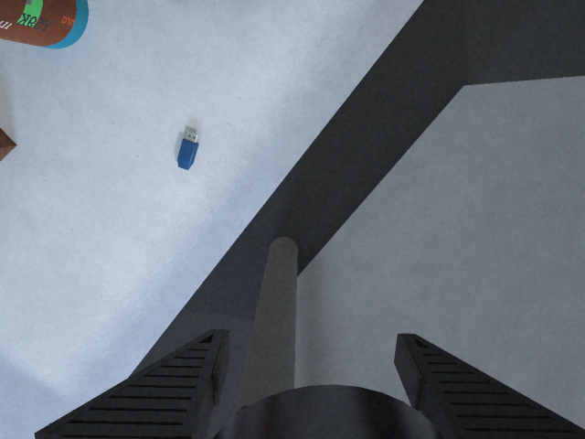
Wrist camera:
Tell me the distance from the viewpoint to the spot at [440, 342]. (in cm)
About 49.4 centimeters
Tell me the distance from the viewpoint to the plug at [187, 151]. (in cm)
About 28.5 centimeters
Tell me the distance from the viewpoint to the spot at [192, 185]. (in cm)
About 30.1 centimeters
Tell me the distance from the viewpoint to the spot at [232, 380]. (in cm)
About 135.7 centimeters
